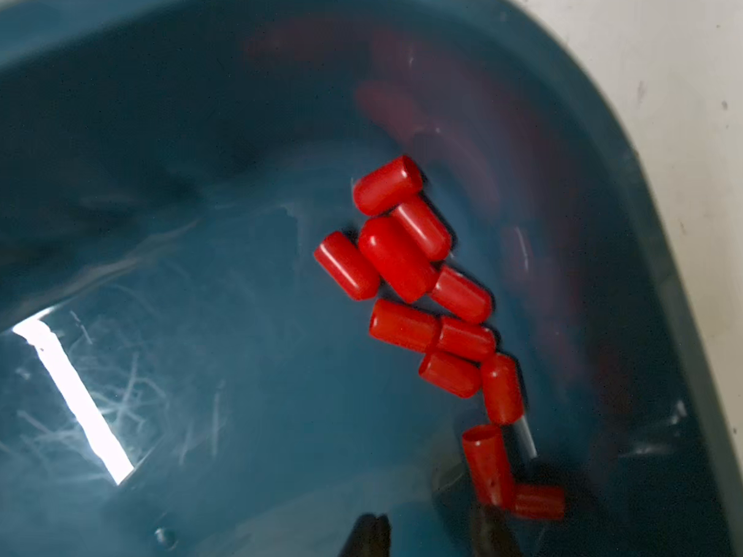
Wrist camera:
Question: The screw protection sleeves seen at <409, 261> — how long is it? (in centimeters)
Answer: 2.4cm

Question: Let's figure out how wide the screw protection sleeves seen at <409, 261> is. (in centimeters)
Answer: 1.2cm

